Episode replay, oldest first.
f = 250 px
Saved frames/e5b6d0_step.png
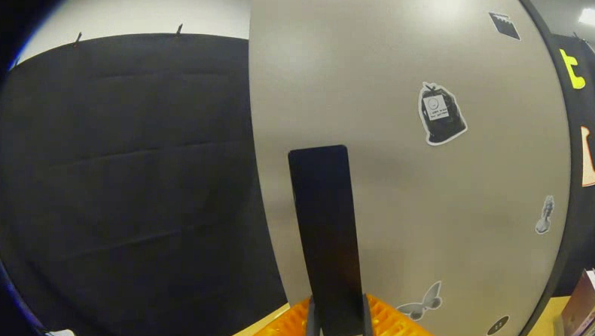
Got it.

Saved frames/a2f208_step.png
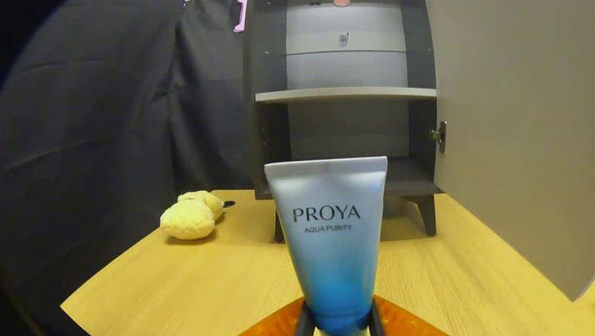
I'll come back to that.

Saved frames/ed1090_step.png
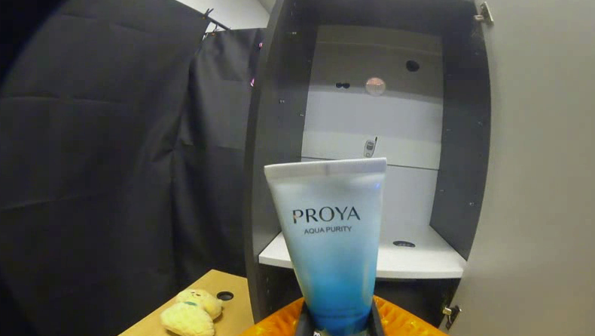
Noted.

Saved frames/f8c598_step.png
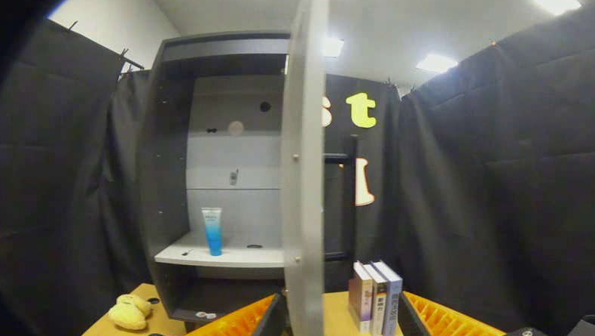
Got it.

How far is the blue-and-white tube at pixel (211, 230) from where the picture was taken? 55.7 centimeters
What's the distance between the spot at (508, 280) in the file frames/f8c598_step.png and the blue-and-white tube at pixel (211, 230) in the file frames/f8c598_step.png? 99.6 centimeters
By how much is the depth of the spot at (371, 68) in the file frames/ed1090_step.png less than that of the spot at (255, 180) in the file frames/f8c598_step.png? 21.7 centimeters
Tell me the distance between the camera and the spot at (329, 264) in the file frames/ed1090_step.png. 9.5 centimeters
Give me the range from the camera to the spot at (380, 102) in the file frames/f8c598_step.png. 140.5 centimeters
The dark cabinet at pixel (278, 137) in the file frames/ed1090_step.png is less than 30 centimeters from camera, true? no
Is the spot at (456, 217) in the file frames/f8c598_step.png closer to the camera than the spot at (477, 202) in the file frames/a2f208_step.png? no
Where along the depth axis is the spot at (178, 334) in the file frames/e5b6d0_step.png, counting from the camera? 72.7 centimeters
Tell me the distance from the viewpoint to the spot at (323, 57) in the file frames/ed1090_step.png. 60.5 centimeters
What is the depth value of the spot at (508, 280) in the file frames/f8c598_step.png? 54.9 centimeters
